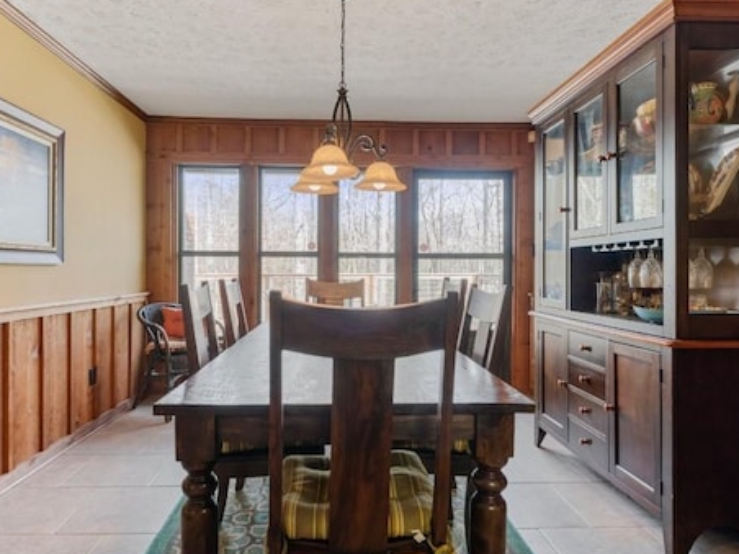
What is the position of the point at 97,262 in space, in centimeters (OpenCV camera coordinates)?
(-194, -11, 353)

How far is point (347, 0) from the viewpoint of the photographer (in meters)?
2.40

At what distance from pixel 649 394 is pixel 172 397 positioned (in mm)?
1872

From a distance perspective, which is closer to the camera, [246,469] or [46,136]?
[246,469]

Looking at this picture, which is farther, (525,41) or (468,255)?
(468,255)

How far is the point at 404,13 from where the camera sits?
8.36ft

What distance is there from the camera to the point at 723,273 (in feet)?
7.11

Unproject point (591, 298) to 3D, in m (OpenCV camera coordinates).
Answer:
(1.23, 0.11, 2.93)

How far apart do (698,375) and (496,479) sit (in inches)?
43.6

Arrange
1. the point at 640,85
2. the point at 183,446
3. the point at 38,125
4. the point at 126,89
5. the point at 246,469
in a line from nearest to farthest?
1. the point at 183,446
2. the point at 246,469
3. the point at 640,85
4. the point at 38,125
5. the point at 126,89

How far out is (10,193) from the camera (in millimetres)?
2539

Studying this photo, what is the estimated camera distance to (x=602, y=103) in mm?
2531

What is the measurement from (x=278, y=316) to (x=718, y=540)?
2244 mm

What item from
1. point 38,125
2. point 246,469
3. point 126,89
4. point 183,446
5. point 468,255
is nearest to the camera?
point 183,446

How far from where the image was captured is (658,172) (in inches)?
83.6

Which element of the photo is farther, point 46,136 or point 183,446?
point 46,136

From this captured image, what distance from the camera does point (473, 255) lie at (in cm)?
482

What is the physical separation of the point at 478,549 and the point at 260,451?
76cm

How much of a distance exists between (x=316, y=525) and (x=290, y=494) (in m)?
0.13

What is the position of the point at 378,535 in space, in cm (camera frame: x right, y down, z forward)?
(2, 63, 129)

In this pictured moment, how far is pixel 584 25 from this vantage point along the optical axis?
2748 millimetres

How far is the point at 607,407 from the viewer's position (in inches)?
97.1

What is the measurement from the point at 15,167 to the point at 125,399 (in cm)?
207
